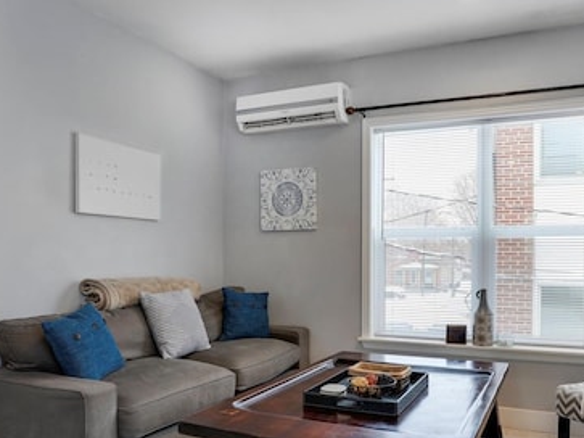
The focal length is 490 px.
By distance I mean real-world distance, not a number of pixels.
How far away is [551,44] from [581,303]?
65.4 inches

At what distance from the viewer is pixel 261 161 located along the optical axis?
4077 millimetres

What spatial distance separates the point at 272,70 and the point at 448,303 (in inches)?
88.3

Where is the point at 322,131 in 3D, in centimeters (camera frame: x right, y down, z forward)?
(25, -65, 379)

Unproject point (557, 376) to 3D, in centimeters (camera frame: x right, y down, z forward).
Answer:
(167, 98, 279)

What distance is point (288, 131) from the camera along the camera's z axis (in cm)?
394

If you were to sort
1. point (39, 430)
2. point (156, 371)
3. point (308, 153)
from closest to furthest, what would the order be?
point (39, 430) → point (156, 371) → point (308, 153)

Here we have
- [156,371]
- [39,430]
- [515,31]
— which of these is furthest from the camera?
[515,31]

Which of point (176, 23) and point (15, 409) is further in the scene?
point (176, 23)

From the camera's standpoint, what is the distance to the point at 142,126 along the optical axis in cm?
354

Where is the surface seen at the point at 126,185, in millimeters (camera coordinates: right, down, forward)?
(-1038, -196, 3364)

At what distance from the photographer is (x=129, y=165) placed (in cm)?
339

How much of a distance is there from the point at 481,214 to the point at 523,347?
3.03ft

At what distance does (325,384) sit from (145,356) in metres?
1.41

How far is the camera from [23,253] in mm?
2760

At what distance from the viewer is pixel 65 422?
209cm

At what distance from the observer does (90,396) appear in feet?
6.77

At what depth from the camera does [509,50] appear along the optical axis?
312 centimetres

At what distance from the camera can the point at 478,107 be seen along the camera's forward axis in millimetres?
3180

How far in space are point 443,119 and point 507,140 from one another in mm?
457

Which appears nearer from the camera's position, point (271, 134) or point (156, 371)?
point (156, 371)

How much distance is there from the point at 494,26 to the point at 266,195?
80.0 inches

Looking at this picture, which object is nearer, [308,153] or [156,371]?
[156,371]
